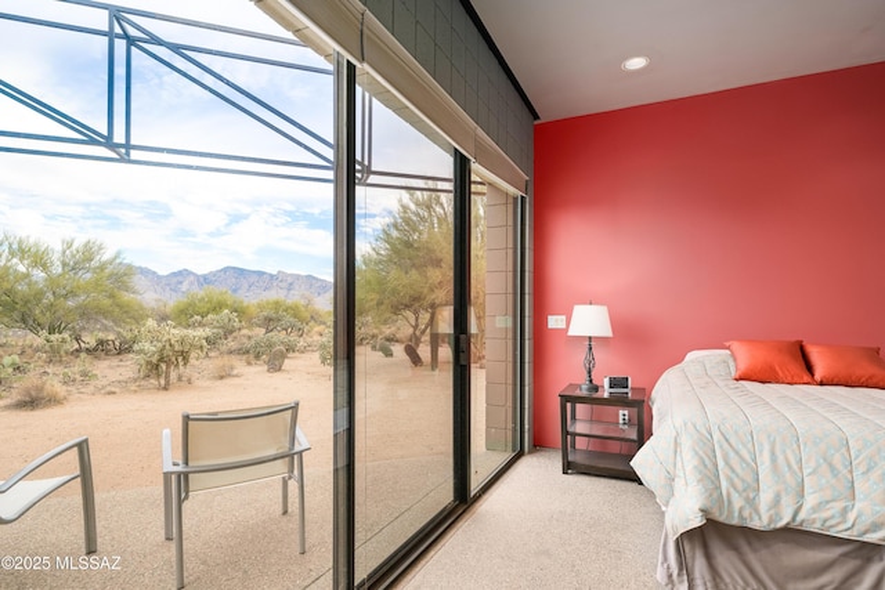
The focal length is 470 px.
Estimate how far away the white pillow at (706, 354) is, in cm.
333.9
